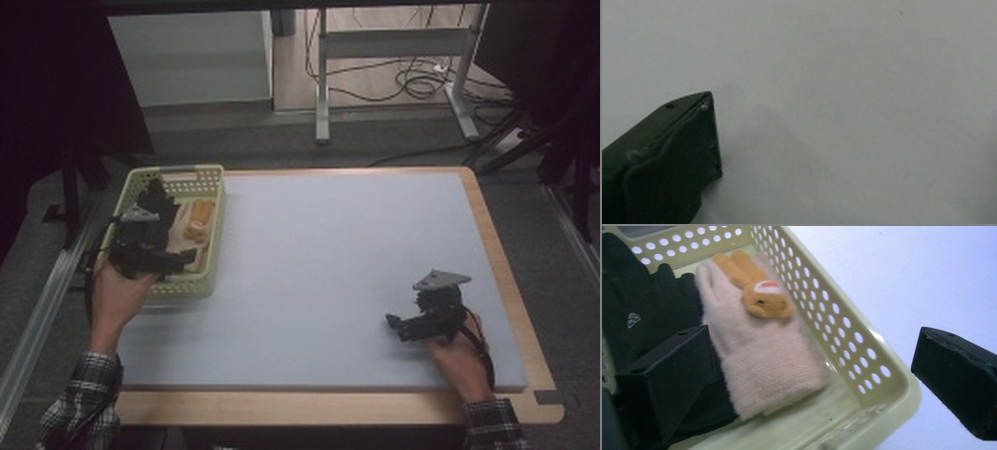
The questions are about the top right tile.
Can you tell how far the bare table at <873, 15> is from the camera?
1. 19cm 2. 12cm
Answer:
2
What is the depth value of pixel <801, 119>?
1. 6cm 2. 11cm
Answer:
2
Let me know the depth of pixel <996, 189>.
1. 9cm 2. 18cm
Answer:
1
